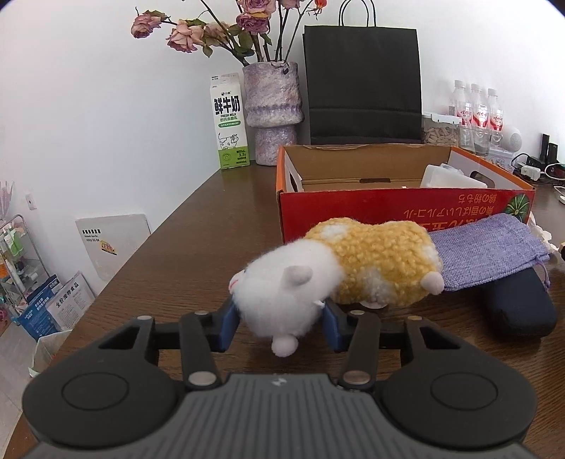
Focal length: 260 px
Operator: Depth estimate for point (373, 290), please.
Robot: 14.9 cm
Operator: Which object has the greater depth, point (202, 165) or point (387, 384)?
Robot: point (202, 165)
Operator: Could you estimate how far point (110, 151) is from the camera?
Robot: 71.8 cm
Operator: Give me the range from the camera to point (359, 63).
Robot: 45.1 cm
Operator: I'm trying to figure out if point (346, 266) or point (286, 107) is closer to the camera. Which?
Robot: point (346, 266)
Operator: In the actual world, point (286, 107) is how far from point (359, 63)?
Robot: 18.9 cm
